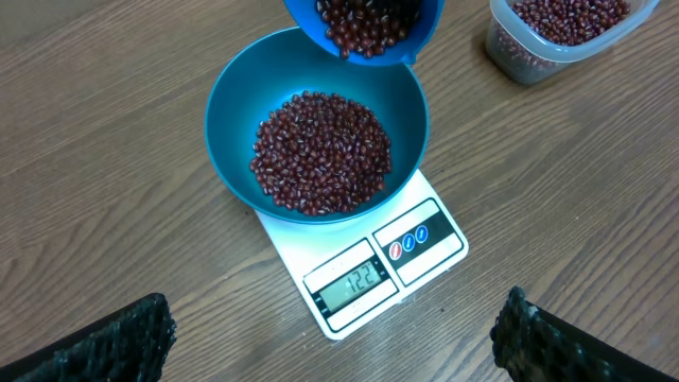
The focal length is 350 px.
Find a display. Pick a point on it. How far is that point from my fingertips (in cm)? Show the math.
Where the fingertips would meet: at (337, 313), depth: about 9.5 cm
Display: at (362, 279), depth: about 30.6 cm
Ahead = object depth - fingertip depth = 30.6 - 9.5 = 21.1 cm
Right of the fingertips: about 2.0 cm
Down from the fingertips: about 4.4 cm
Straight-line distance = sqrt(ahead^2 + right^2 + down^2) = sqrt(21.1^2 + 2.0^2 + 4.4^2) = 21.6 cm
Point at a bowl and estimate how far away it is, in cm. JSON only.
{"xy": [281, 67], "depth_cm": 30.8}
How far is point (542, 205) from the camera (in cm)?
34.6
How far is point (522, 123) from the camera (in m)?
0.376
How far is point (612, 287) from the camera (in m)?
0.321
